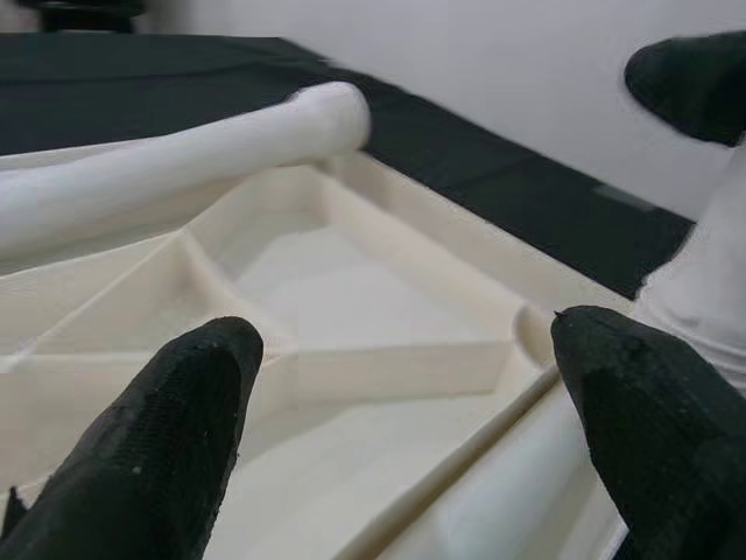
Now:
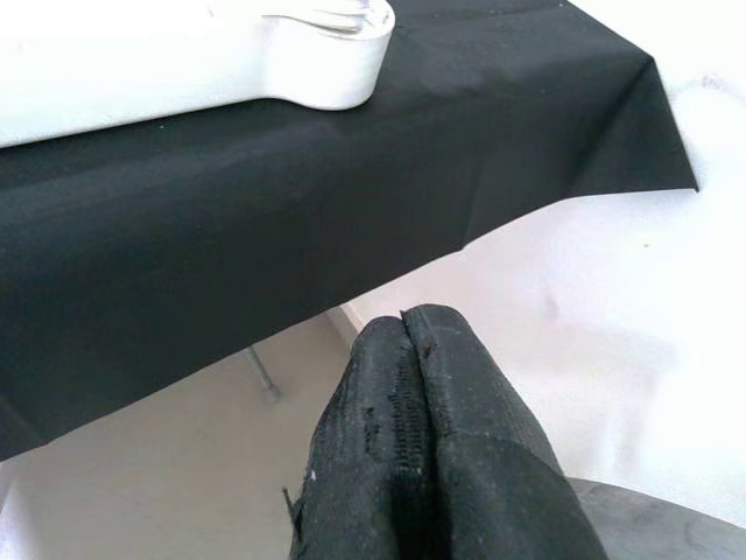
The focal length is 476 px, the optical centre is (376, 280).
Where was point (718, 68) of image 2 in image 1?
out of view
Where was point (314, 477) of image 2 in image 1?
on the gripper
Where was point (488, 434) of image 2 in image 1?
on the gripper
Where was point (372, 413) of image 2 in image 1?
on the gripper
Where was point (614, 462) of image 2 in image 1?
out of view
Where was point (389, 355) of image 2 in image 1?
on the gripper
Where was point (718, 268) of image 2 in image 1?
out of view
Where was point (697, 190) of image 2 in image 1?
out of view
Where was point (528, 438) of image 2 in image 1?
on the gripper
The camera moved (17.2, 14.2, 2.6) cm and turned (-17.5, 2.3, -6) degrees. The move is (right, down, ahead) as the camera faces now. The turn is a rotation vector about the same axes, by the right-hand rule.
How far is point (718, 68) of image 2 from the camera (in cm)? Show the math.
In image 1: out of view, so can't triangulate
Depth by eye ≈ 33.1 cm
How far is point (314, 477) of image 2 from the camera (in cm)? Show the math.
In image 1: it moves with the camera, so can't triangulate
Depth by eye ≈ 6.2 cm
